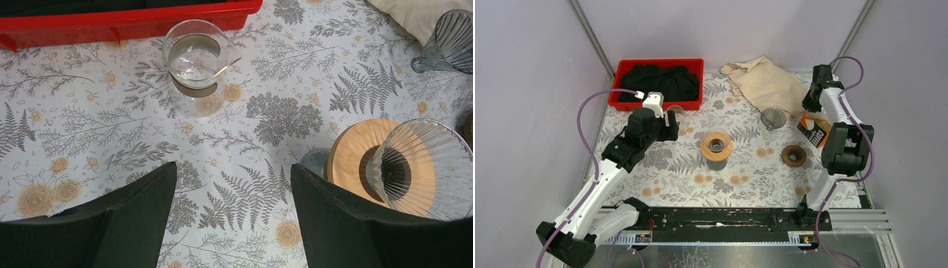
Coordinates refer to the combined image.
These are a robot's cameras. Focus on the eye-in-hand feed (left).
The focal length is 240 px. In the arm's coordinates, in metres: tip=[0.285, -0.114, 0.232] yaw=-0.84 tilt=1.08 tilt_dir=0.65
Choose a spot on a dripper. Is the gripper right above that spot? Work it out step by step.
Dripper: pixel (432, 170)
Spot straight below the gripper: (216, 177)
Error right in the picture ≈ 0.228 m
Error up in the picture ≈ 0.004 m
Picture right, in the arm's axes = (cos(yaw), sin(yaw)) = (cos(-0.84), sin(-0.84)) = (0.667, -0.745)
Picture up, in the arm's axes = (-sin(yaw), cos(yaw)) = (0.745, 0.667)
Move = error right · picture right + error up · picture up = 0.228 · (0.667, -0.745) + 0.004 · (0.745, 0.667) = (0.155, -0.167) m
New position = tip + move = (0.285, -0.114) + (0.155, -0.167) = (0.440, -0.281) m
Length of the move = √(0.155² + (-0.167)²) = 0.228 m
Lined up (within 0.02 m)? 0.228 ≥ 0.02, so no
